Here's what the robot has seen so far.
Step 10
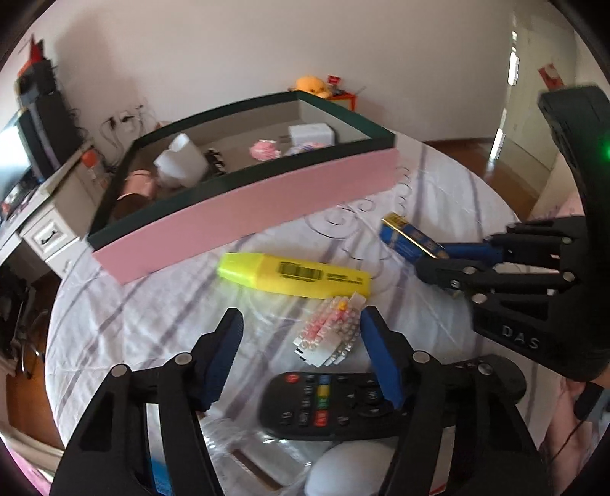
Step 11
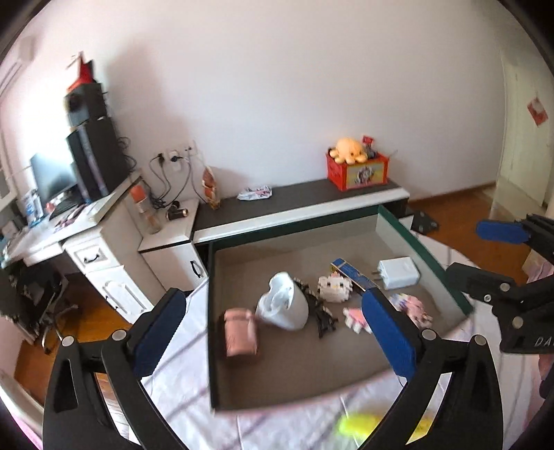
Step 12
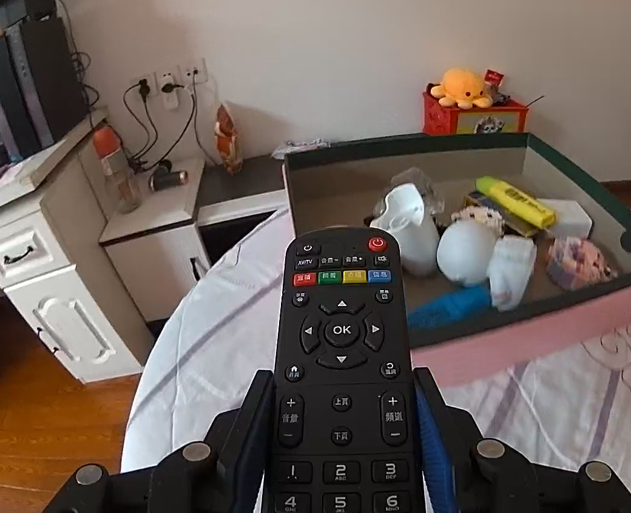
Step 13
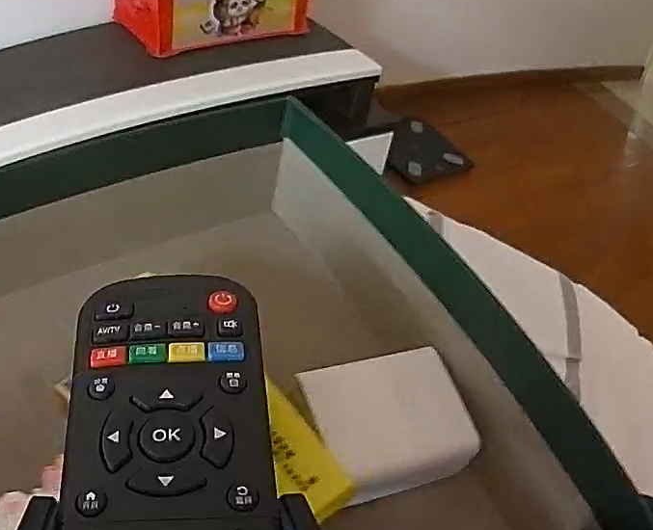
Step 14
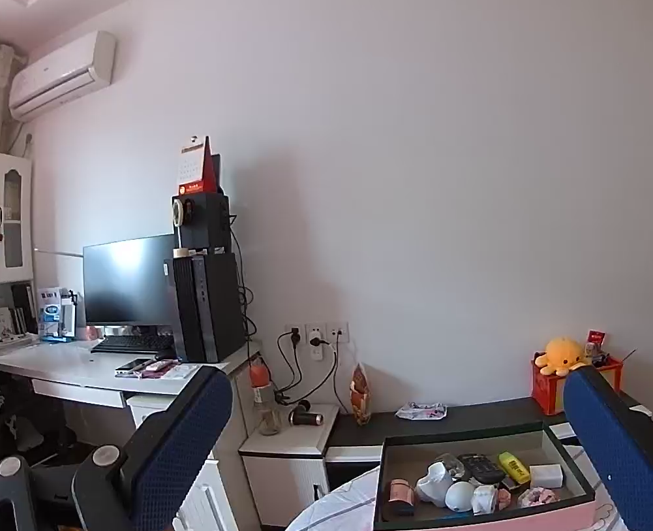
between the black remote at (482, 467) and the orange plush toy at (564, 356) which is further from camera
The orange plush toy.
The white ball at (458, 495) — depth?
Around 44 centimetres.
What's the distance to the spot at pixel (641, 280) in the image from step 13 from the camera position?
Around 155 centimetres.
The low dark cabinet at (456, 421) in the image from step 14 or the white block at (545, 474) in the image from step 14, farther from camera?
The low dark cabinet.
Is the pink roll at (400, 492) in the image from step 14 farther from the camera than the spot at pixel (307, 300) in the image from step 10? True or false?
True.
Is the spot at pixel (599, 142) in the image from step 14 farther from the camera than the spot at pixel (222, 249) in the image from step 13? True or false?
True.
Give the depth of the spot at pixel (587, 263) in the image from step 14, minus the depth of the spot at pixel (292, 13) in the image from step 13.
31 centimetres.
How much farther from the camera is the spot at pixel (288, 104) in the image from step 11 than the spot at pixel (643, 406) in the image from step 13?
79 centimetres.
